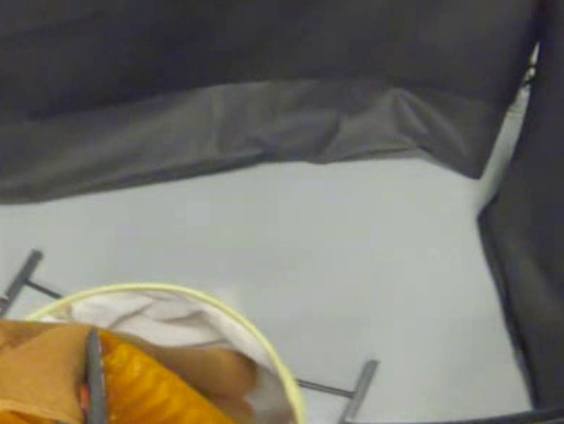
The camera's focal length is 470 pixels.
Distance of the point at (168, 51) relative to the grey floor at (388, 262), in cm?

77.4

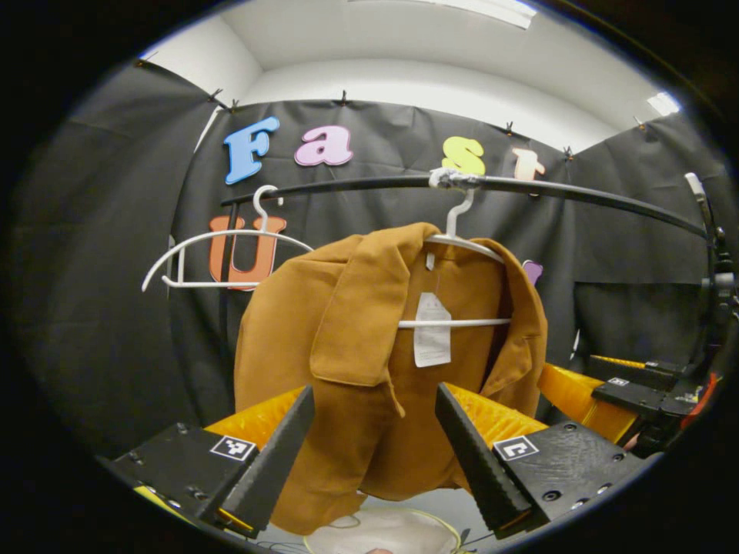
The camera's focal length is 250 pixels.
Distance of the point at (473, 403) relative to the brown collared shirt at (349, 338), in cm?

9.9

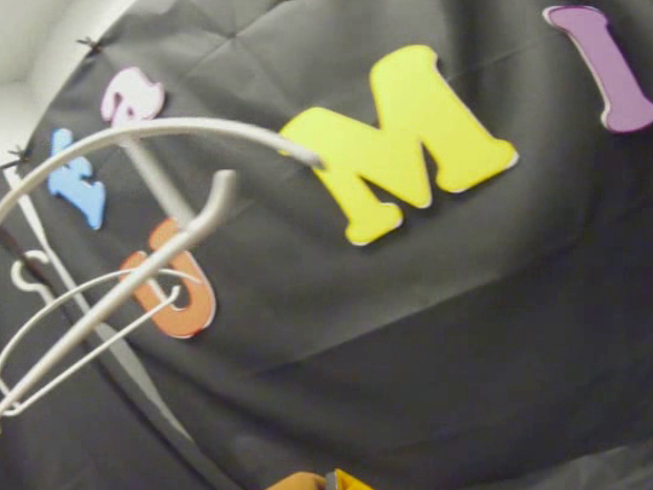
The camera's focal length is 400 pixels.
Distance of the point at (61, 261) relative to the point at (513, 416), in cm?

138.0

